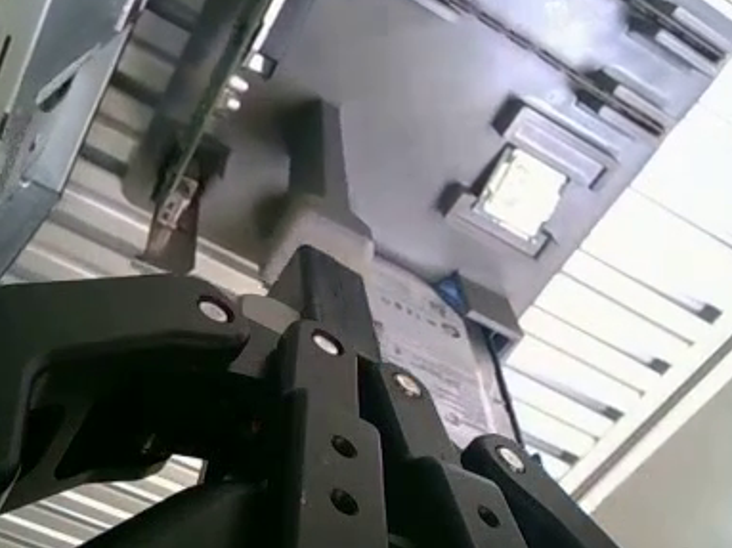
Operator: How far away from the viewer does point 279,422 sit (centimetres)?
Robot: Around 9.7 cm.
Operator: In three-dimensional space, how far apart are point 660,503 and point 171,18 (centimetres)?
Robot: Around 130.3 cm.
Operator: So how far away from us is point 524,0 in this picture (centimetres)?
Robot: Around 33.4 cm.
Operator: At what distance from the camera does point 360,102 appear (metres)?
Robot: Around 0.349 m.
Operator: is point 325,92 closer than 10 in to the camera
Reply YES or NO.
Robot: NO.
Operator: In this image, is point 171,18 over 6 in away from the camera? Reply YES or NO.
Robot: YES.
